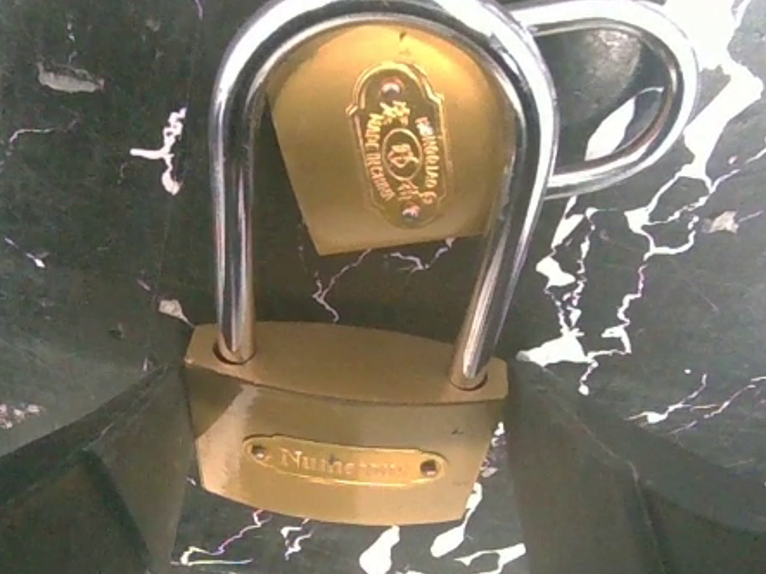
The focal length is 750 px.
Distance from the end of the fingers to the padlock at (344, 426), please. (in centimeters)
approx. 1.7 centimeters

